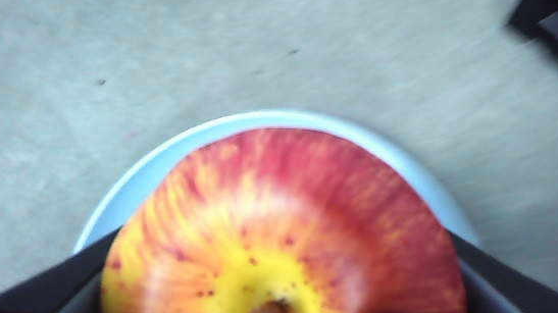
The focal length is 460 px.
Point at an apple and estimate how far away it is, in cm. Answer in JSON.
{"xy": [281, 233], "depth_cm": 8.0}
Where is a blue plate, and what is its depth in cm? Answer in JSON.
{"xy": [140, 180], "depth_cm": 23.8}
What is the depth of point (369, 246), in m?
0.080
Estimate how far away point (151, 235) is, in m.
0.086
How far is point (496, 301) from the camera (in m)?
0.087
